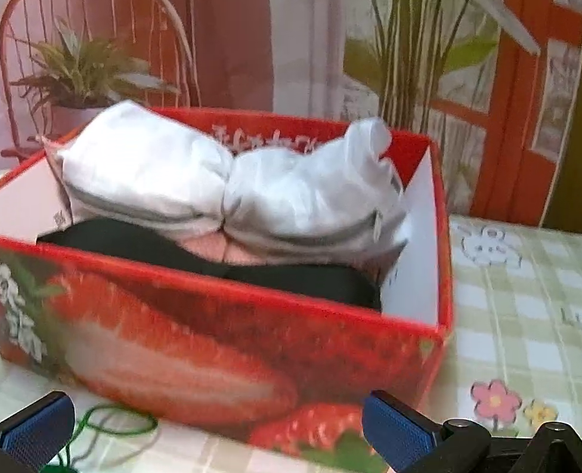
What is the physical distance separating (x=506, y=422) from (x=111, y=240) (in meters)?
0.31

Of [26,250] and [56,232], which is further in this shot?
[56,232]

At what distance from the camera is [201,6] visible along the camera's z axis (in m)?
0.55

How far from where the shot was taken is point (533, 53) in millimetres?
454

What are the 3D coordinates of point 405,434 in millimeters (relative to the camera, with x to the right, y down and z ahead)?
(30, 48, 100)

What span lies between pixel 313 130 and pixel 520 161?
12.62 inches

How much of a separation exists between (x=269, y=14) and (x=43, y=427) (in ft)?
1.82

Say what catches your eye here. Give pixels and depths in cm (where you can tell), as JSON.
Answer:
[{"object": "green string", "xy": [86, 422]}, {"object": "red strawberry-print box", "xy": [214, 345], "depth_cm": 20.6}]

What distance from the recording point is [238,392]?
222 millimetres

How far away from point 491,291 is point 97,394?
0.36 metres

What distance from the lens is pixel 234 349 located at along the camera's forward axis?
20.4 centimetres

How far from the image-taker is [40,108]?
712mm

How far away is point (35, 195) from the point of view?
1.052ft

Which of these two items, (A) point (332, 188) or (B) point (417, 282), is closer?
(B) point (417, 282)

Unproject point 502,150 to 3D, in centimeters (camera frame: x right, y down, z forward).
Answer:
(27.8, -11.7, 53.1)

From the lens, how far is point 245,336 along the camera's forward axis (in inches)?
7.74

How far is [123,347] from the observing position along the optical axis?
22.9 cm

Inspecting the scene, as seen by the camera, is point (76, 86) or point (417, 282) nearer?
point (417, 282)
